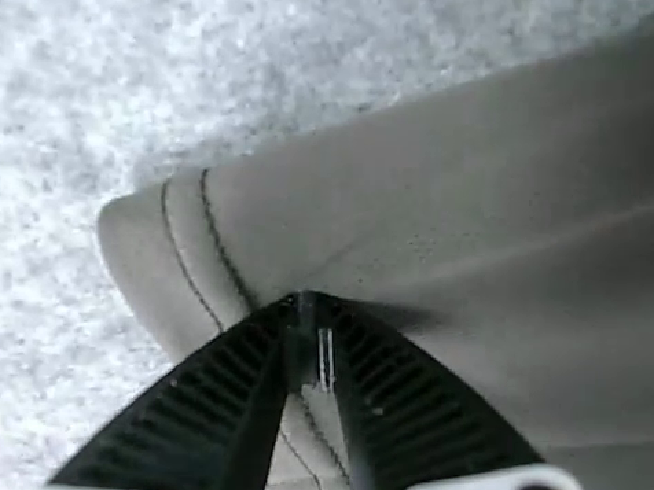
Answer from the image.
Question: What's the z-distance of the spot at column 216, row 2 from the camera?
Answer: Approximately 91 mm

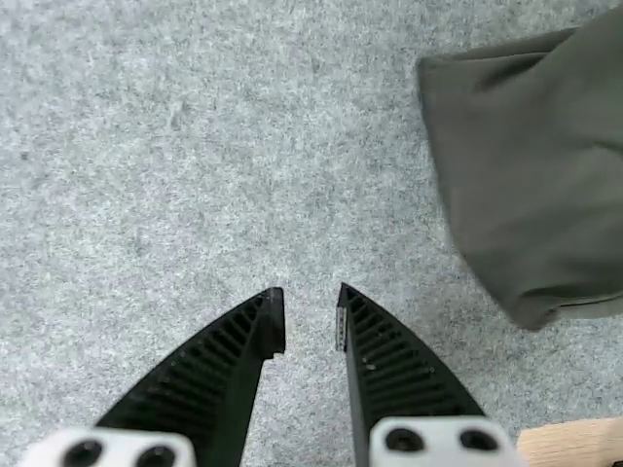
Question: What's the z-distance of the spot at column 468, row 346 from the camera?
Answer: Approximately 255 mm

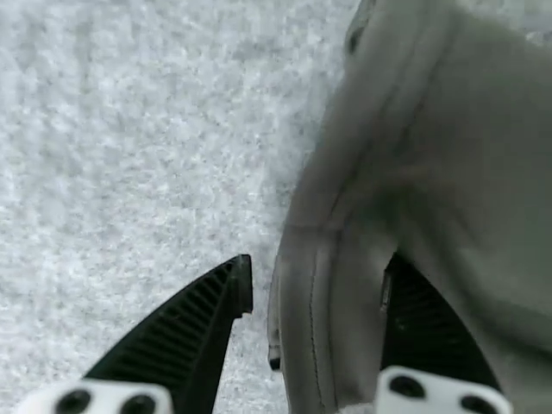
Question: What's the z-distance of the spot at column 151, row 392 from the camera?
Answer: Approximately 73 mm

